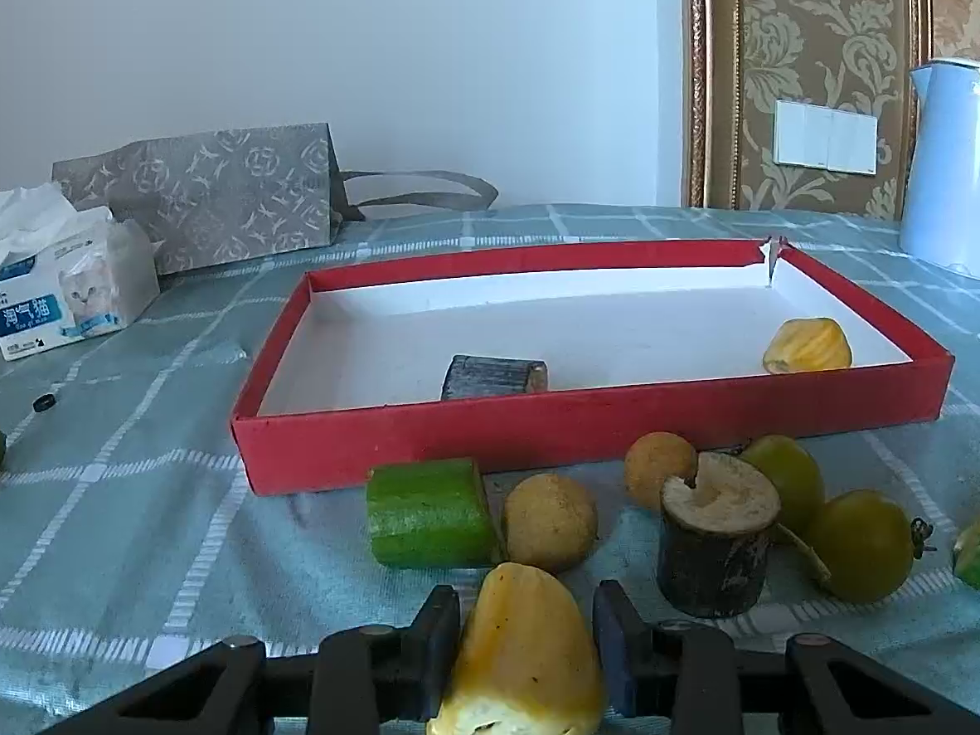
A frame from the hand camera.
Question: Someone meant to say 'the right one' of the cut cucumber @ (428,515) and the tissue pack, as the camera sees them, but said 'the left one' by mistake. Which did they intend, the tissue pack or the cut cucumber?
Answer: The cut cucumber

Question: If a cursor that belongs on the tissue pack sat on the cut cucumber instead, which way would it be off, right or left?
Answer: Right

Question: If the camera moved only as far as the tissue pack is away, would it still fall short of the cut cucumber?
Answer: No

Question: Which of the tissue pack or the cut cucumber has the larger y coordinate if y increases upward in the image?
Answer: The tissue pack

